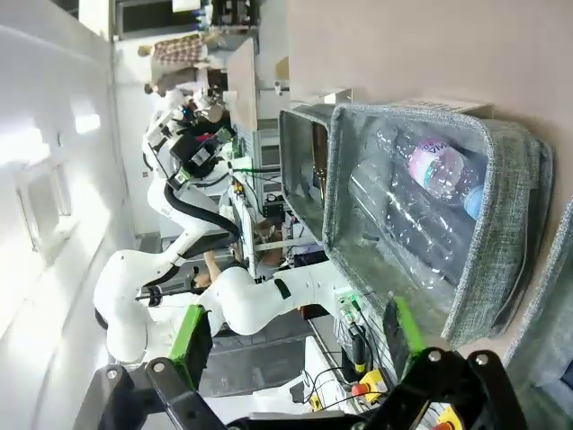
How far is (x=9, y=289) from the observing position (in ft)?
5.954

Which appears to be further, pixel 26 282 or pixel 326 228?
pixel 26 282

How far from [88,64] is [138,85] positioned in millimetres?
998

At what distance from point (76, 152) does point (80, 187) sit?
46.8cm

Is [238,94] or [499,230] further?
[238,94]

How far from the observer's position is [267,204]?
2.438 metres

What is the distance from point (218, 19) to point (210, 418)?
18.357 feet

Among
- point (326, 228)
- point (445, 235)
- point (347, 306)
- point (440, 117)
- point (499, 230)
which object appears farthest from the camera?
point (347, 306)

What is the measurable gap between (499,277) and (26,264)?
3.102 m

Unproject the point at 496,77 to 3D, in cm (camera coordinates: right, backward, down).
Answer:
(21.0, -25.8, -13.9)

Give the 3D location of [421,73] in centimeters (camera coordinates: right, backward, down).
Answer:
(17.3, -36.8, -18.3)

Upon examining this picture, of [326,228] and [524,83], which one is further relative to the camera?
[326,228]

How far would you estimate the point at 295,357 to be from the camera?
373.6cm

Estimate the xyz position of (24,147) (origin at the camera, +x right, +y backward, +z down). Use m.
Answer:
(-2.504, -2.347, -0.665)

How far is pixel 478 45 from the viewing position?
26.7 cm

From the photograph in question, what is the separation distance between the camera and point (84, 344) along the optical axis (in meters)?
2.769

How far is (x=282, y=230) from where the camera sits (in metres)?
2.851

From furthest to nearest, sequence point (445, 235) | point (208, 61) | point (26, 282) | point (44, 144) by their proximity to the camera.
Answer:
point (208, 61) > point (44, 144) > point (26, 282) > point (445, 235)

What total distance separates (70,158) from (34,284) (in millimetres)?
1849

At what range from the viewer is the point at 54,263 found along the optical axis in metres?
2.635

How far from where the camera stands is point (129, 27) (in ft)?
14.639

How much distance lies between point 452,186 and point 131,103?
18.903 ft

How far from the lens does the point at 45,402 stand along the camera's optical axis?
176.5 cm
